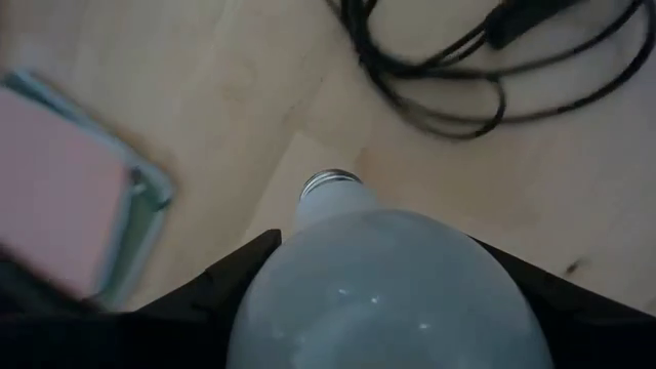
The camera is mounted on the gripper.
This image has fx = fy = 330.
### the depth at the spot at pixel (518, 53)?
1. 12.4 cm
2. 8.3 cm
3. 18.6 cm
3

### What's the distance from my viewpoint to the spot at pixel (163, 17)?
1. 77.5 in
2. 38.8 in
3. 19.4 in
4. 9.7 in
4

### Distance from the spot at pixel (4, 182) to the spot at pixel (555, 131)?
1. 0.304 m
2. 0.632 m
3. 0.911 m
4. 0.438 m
4

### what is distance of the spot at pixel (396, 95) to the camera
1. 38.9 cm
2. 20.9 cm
2

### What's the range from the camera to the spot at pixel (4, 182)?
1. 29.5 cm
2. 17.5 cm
1

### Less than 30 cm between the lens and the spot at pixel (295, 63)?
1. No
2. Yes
2

